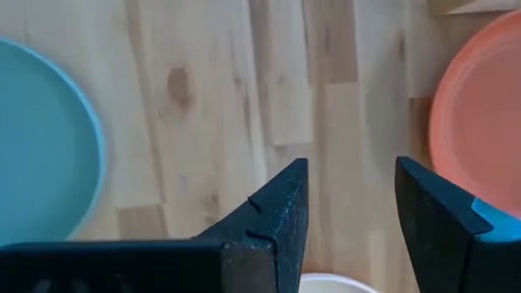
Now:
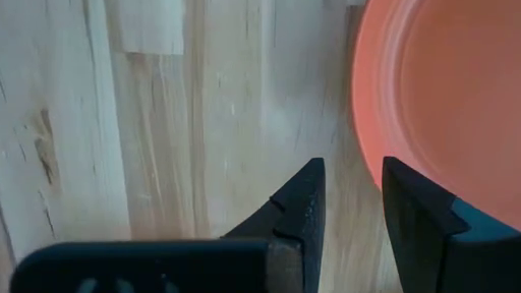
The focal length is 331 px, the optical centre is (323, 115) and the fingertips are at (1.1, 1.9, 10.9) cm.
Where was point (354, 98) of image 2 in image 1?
[432, 148]
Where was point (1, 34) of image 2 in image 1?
[187, 147]
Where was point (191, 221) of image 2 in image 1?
[321, 252]
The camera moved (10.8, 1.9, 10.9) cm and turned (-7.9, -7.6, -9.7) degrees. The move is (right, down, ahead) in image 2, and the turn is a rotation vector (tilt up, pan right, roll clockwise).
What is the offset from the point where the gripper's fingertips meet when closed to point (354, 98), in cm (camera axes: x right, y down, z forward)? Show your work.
In image 1: (432, 148)
Lens distortion: small
Corrected for the turn = (432, 148) rotated by (7.9, 7.6, 9.7) degrees = (478, 125)
Disparity in x = 478 - 354 = 124 px
Pixels from centre = 478 - 323 = 155 px
Depth = (focal length * move right - pixels from centre * move ahead) / disparity = (331 * 10.8 - 155 * 10.9) / 124 = (3574.8 - 1689.5) / 124 = 1885.3 / 124 = 15.2 cm
Right of the camera = (x - centre x) * depth / focal length = (354 - 323) * 15.2 / 331 = 1.4 cm
Down from the camera = (y - centre y) * depth / focal length = (98 - 115) * 15.2 / 331 = -0.8 cm
Offset = (right, down, depth) - fingertips = (1.4, -0.8, 15.2) - (1.1, 1.9, 10.9) = (0.3, -2.7, 4.3) cm
Is that point where the fingertips would close? no
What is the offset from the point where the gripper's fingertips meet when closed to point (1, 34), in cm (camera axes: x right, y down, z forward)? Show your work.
In image 1: (187, 147)
Lens distortion: small
Corrected for the turn = (187, 147) rotated by (7.9, 7.6, 9.7) degrees = (236, 82)
Disparity in x = 236 - 1 = 235 px
Pixels from centre = 236 - 323 = -87 px
Depth = (focal length * move right - pixels from centre * move ahead) / disparity = (331 * 10.8 - (-87) * 10.9) / 235 = (3574.8 - (-948.3)) / 235 = 4523.1 / 235 = 19.2 cm
Right of the camera ≈ -19.0 cm
Down from the camera ≈ -4.8 cm
Offset = (right, down, depth) - fingertips = (-19.0, -4.8, 19.2) - (1.1, 1.9, 10.9) = (-20.1, -6.7, 8.3) cm
Is that point where the fingertips would close? no
